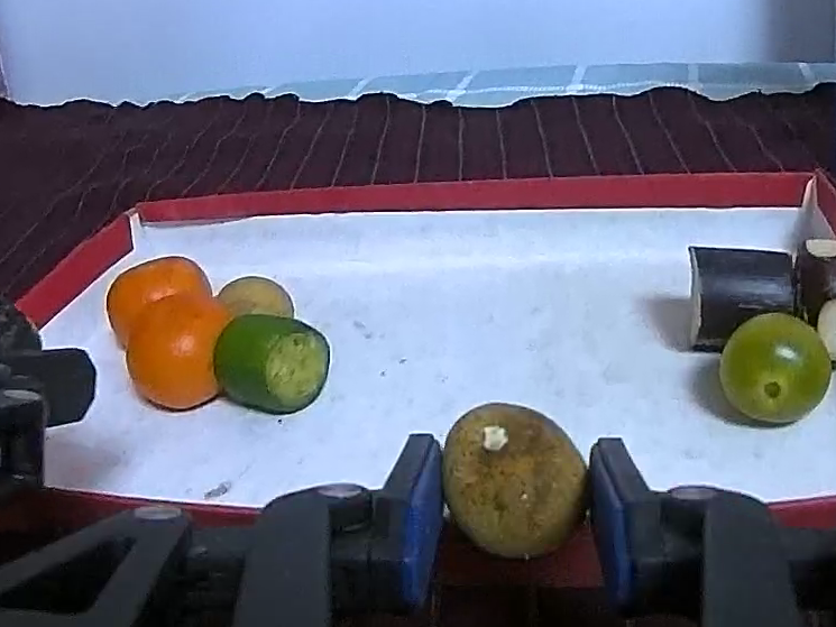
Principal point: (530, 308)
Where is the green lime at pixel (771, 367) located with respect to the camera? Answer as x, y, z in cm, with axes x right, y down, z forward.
(7.4, 3.4, 23.3)
